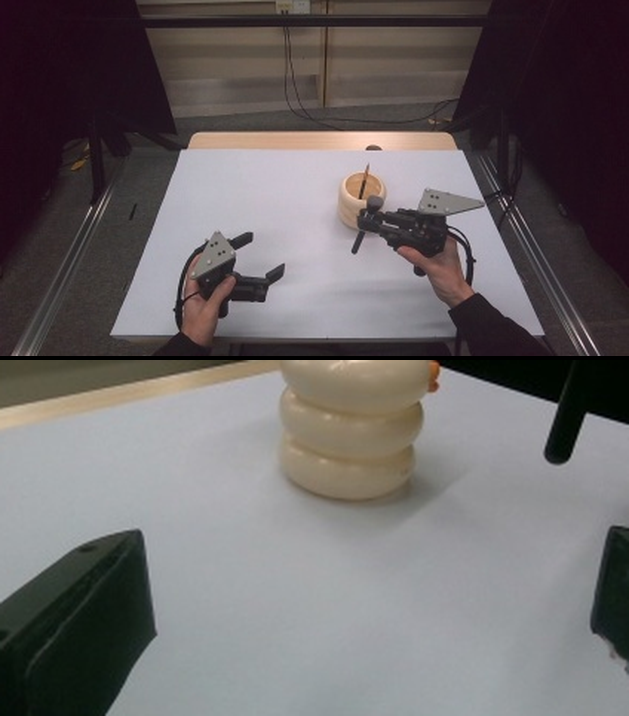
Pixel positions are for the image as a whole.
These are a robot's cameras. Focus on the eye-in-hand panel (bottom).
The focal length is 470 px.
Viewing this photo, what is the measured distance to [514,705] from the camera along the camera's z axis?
20.8 cm

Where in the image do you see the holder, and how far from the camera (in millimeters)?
(352,412), 290 millimeters

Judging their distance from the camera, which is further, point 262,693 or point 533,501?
point 533,501

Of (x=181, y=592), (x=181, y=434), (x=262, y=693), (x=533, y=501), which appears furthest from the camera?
(x=181, y=434)

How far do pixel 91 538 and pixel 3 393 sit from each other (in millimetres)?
1367

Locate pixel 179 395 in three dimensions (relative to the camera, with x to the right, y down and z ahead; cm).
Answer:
(-13.5, -14.3, 46.4)

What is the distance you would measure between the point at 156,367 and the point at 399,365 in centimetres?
156.5

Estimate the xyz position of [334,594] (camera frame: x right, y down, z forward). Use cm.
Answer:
(1.1, 3.0, 25.6)

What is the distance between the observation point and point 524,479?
376 millimetres

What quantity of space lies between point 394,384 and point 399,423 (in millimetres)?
29

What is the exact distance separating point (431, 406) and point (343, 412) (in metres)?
0.235

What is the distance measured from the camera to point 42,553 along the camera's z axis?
0.872ft

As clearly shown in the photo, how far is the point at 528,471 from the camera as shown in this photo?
15.26 inches

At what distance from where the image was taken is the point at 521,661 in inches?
8.99

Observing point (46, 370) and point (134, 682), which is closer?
point (134, 682)

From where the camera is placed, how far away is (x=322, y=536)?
0.298 metres

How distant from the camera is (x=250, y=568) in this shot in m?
0.268

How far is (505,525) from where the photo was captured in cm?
32.1
